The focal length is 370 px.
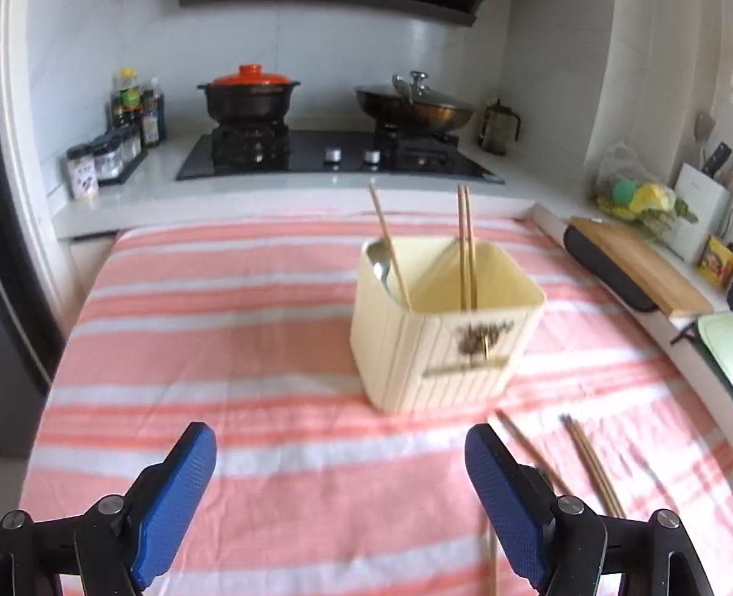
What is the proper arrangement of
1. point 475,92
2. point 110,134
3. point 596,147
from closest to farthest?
point 110,134 → point 596,147 → point 475,92

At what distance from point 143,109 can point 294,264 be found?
29.83 inches

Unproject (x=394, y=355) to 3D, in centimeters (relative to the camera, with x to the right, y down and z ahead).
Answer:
(2.4, 4.8, 31.1)

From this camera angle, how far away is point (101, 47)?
61.9 centimetres

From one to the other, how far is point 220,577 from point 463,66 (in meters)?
1.423

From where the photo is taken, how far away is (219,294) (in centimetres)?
46.4

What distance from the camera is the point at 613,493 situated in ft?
0.955

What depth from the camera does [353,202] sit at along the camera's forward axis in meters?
0.690

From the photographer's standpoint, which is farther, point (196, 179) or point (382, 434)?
point (196, 179)

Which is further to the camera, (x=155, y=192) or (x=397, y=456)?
(x=155, y=192)

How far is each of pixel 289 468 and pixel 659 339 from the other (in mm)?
604

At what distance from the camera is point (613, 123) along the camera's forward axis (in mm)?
809

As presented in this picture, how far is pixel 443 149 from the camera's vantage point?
91.3 centimetres

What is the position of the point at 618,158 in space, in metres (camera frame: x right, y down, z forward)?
(0.707, -0.401, 0.823)

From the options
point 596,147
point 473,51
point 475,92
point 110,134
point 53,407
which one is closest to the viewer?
point 53,407

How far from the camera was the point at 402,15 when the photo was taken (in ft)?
3.130

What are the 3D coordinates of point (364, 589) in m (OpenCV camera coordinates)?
(0.003, 0.211, 0.214)

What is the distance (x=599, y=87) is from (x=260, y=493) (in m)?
1.134

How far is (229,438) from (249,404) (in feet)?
0.137

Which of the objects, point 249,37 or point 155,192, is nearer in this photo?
point 155,192

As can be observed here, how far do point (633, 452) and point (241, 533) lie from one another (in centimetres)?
42.7

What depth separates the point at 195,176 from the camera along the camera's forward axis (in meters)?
0.668

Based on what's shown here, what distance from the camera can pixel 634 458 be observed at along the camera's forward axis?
1.067ft
